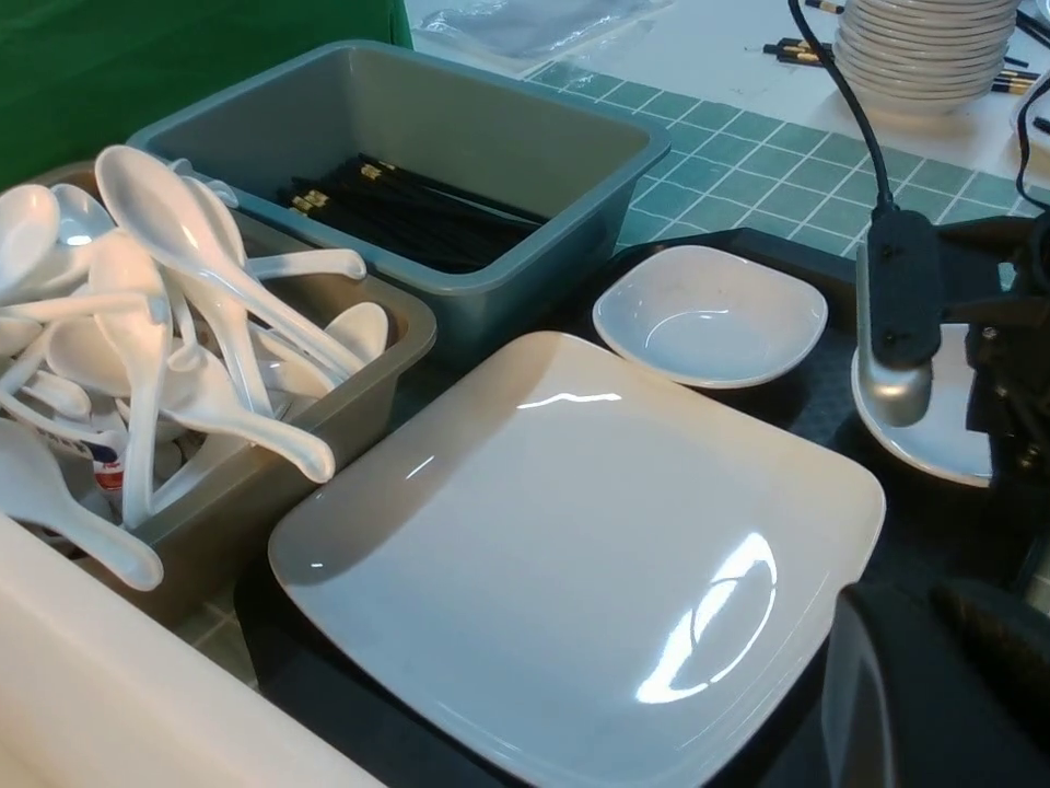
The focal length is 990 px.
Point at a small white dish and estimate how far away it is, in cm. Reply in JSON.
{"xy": [706, 315], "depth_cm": 62.8}
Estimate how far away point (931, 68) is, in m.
0.822
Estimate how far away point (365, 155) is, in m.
0.803
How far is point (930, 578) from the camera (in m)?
0.474
